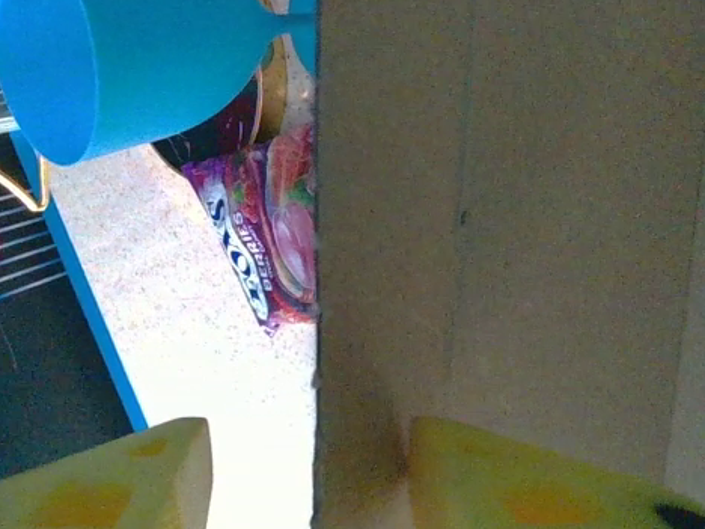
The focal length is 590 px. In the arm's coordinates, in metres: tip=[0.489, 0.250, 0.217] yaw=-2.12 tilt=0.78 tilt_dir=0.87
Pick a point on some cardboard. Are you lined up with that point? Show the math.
Cardboard: at (520, 21)
Spot straight below the gripper: (671, 185)
Error right in the image ~ -0.003 m
Error up in the image ~ 0.062 m
Image right, in the arm's axes = (cos(yaw), sin(yaw)) = (cos(-2.12), sin(-2.12)) = (-0.522, -0.853)
Image up, in the arm's axes = (-sin(yaw), cos(yaw)) = (0.853, -0.522)
Move = error right * image right + error up * image up = -0.003 * (-0.522, -0.853) + 0.062 * (0.853, -0.522) = (0.054, -0.030) m
Target = tip + move = (0.489, 0.250) + (0.054, -0.030) = (0.543, 0.220) m
Length of the move = sqrt(0.054**2 + (-0.030)**2) = 0.062 m
Lined up (within 0.02 m)? 0.062 >= 0.02, so no
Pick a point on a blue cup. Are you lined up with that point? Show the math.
Blue cup: at (125, 36)
Spot straight below the gripper: (671, 185)
Error right in the image ~ -0.123 m
Error up in the image ~ 0.058 m
Image right, in the arm's axes = (cos(yaw), sin(yaw)) = (cos(-2.12), sin(-2.12)) = (-0.522, -0.853)
Image up, in the arm's axes = (-sin(yaw), cos(yaw)) = (0.853, -0.522)
Move = error right * image right + error up * image up = -0.123 * (-0.522, -0.853) + 0.058 * (0.853, -0.522) = (0.114, 0.075) m
Target = tip + move = (0.489, 0.250) + (0.114, 0.075) = (0.603, 0.325) m
Length of the move = sqrt(0.114**2 + 0.075**2) = 0.136 m
Lined up (within 0.02 m)? 0.136 >= 0.02, so no
